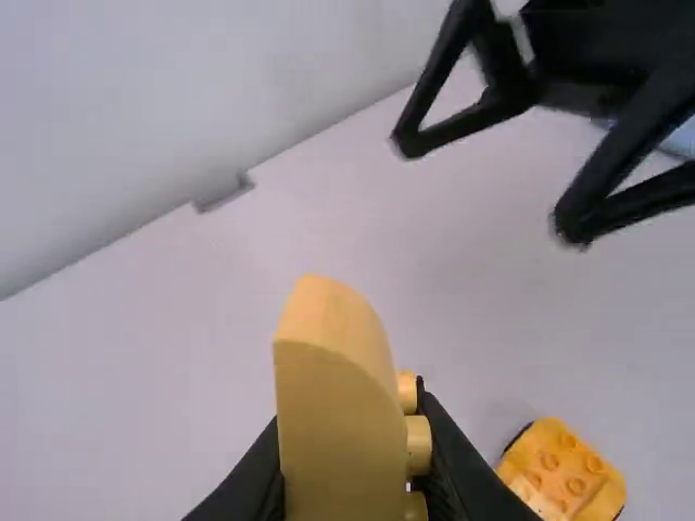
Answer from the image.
What is the forward (approach-axis) distance from the jaw tips to the yellow Lego assembly? (in m)
Around 0.086 meters.
Distance of the curved yellow plastic block @ (341, 420) from the gripper fingertips? (in m)
Around 0.036 meters.
The yellow Lego assembly, relative to the gripper: left side or right side?
Right.
